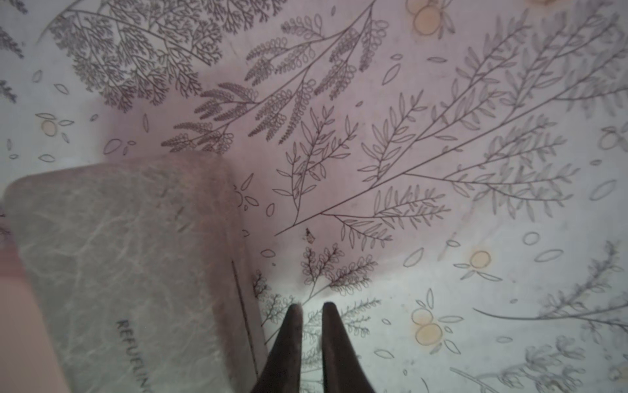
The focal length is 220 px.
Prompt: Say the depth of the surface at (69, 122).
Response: The surface at (69, 122) sits about 9.6 centimetres away.

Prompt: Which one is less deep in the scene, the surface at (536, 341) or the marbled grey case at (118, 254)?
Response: The marbled grey case at (118, 254) is closer.

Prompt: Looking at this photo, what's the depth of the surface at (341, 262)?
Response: The surface at (341, 262) sits about 10.5 centimetres away.

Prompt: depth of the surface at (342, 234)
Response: It's about 10.2 centimetres away.

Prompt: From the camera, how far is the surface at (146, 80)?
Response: It's 9.2 centimetres away.

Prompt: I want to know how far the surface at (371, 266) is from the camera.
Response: Around 10.4 centimetres.

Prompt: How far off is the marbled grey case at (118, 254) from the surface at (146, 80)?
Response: Roughly 6.6 centimetres in a straight line.

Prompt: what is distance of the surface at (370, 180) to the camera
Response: Around 9.7 centimetres.

